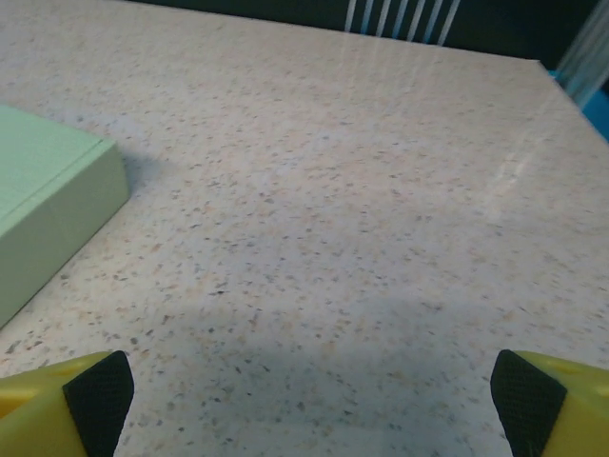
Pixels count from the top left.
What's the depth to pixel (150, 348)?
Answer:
16.1 cm
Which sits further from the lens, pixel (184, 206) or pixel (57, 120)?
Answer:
pixel (57, 120)
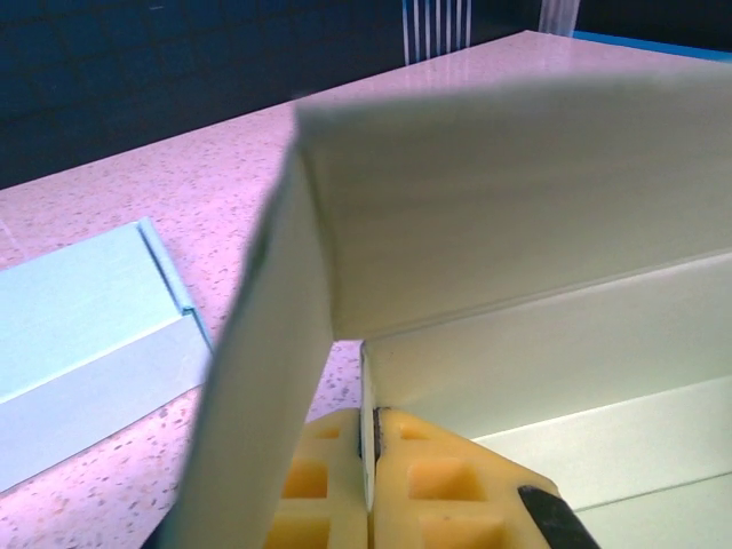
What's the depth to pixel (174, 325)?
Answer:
19.5 cm
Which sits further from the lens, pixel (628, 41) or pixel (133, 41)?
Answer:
pixel (628, 41)
